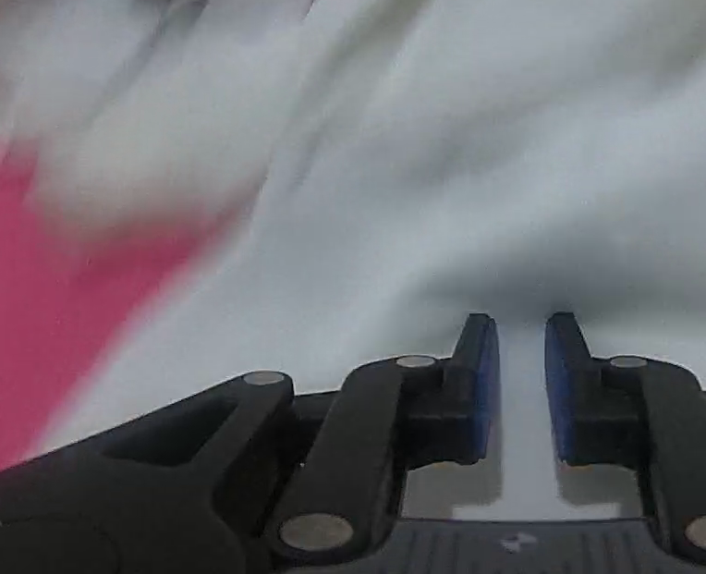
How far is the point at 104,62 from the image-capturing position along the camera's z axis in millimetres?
288

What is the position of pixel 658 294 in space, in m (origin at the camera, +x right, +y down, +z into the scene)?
(0.061, 0.003, 0.130)

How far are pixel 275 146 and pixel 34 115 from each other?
0.16 meters

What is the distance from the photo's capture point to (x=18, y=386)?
8.35 inches

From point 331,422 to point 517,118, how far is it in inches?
4.33

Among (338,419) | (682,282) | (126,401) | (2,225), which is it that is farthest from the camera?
(2,225)

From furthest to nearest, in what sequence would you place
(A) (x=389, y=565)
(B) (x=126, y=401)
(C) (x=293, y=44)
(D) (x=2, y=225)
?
(D) (x=2, y=225)
(C) (x=293, y=44)
(B) (x=126, y=401)
(A) (x=389, y=565)

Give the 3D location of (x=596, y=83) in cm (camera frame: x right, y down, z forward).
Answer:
(5.9, -5.0, 15.6)

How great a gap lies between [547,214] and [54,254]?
18.7cm

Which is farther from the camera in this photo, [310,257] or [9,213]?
[9,213]

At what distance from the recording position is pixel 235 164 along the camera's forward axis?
0.21 meters

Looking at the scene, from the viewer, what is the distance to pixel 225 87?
0.708ft

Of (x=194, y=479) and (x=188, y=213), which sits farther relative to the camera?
(x=188, y=213)

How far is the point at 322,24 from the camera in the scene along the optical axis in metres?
0.19

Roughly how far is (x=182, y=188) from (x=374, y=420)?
0.15m

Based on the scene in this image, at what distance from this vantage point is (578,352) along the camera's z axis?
104 millimetres

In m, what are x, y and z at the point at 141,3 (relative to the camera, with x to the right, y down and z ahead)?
(-0.105, -0.127, 0.296)

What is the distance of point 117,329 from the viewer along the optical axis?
20.9cm

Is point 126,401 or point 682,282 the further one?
point 126,401

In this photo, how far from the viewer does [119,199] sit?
22.2 centimetres

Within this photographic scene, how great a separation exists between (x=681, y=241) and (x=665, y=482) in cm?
8.2

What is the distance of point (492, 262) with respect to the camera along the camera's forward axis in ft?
0.46

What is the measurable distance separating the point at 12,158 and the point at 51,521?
0.883 ft
